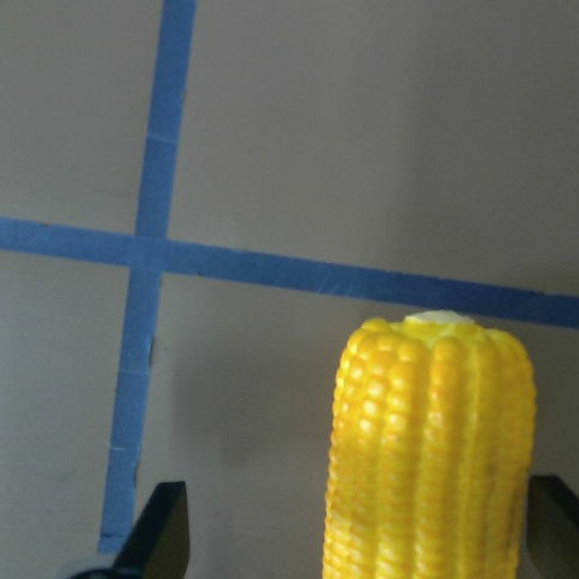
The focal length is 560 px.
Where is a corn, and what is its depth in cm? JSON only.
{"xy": [433, 398], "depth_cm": 12.9}
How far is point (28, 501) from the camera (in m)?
0.182
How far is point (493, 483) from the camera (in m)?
0.133
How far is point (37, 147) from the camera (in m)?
0.172
